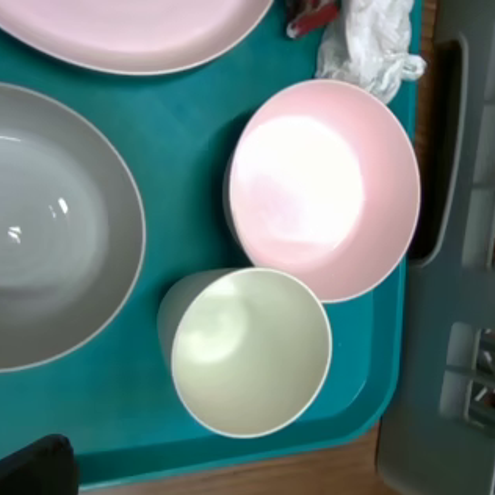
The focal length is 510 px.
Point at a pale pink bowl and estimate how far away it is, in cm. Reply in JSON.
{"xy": [325, 174], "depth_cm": 32.4}
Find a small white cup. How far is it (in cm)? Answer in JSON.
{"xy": [243, 321], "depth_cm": 30.3}
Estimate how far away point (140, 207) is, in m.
0.231
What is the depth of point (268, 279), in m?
0.238
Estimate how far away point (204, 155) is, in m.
0.289
